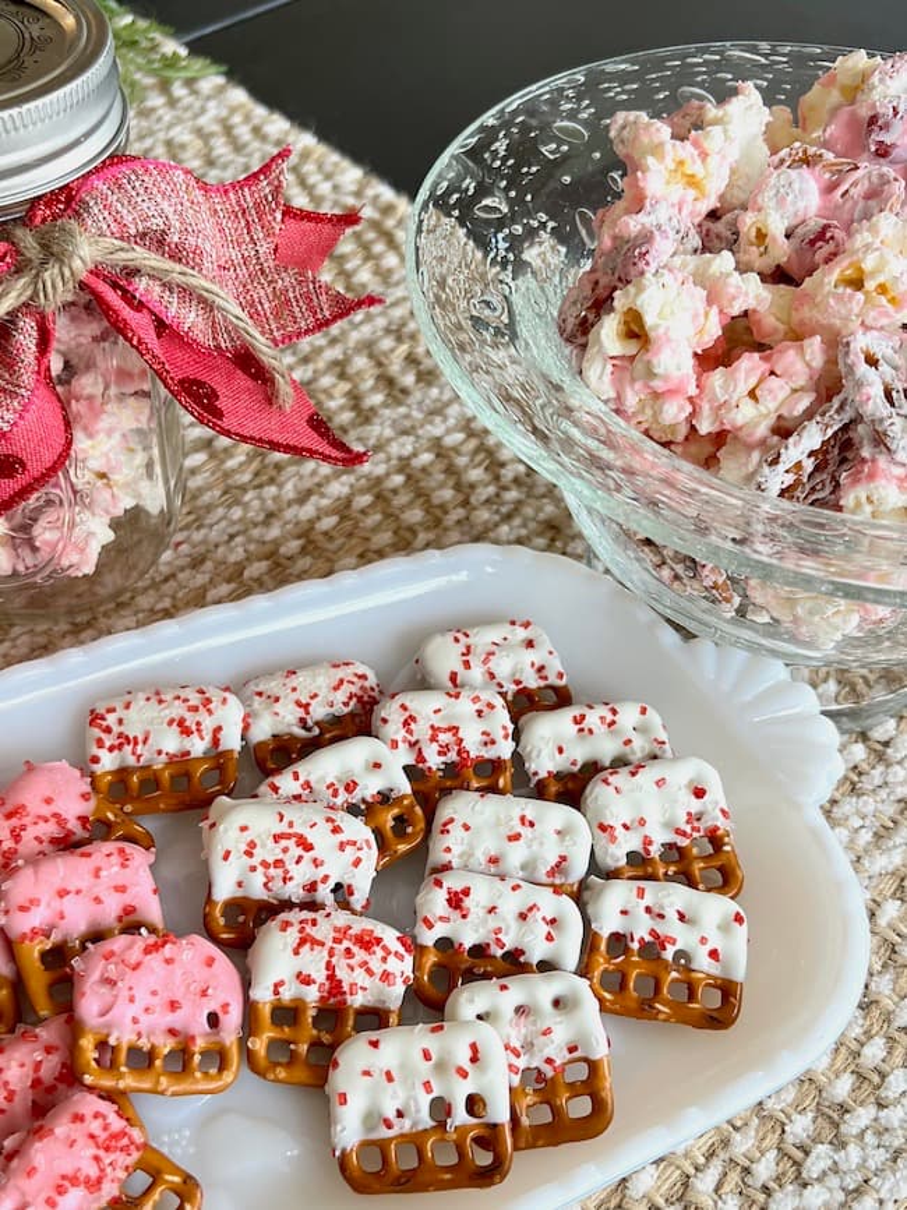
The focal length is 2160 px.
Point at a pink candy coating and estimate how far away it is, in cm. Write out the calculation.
Position in the image: (158, 990)
Edge pixels: (73, 983), (242, 997)
Span in the image = sqrt((242 - 73)^2 + (997 - 983)^2) = 170 px
True span: about 3.0 cm
Distance from the camera = focal length * true span / span in the image = 2160 * 3.0 / 170 = 38.1 cm
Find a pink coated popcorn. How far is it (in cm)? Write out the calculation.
Position in the image: (761, 390)
Edge pixels: (695, 424), (825, 356)
Span in the image = sqrt((825 - 695)^2 + (424 - 356)^2) = 147 px
True span: about 2.7 cm
Distance from the camera = focal length * true span / span in the image = 2160 * 2.7 / 147 = 39.7 cm
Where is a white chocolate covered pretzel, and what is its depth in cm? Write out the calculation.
Position in the image: (510, 838)
Edge pixels: (431, 828), (590, 847)
Span in the image = sqrt((590 - 431)^2 + (847 - 828)^2) = 160 px
True span: about 3.1 cm
Distance from the camera = focal length * true span / span in the image = 2160 * 3.1 / 160 = 41.9 cm
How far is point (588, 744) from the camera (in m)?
0.435
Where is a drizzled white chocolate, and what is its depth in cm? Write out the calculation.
Position in the image: (415, 1080)
Edge pixels: (328, 1099), (505, 1062)
Span in the image = sqrt((505 - 328)^2 + (1099 - 1062)^2) = 181 px
True span: about 3.2 cm
Distance from the camera = focal length * true span / span in the image = 2160 * 3.2 / 181 = 38.2 cm
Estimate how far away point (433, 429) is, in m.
0.530
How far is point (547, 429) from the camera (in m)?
0.415
